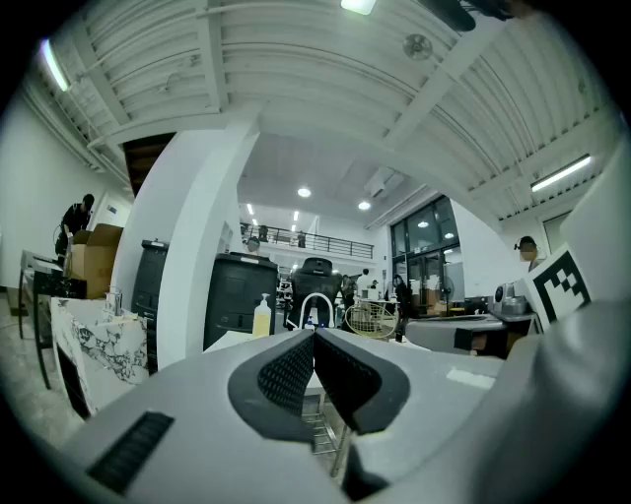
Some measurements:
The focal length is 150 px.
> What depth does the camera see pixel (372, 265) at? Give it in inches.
267.8 in
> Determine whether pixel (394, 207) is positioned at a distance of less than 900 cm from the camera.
yes
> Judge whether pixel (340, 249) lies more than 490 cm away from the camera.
yes
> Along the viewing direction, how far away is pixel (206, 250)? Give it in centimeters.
81.0 cm
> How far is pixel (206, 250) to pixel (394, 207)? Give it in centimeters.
672.6 cm
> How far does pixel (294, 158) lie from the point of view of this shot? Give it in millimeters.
4430 mm
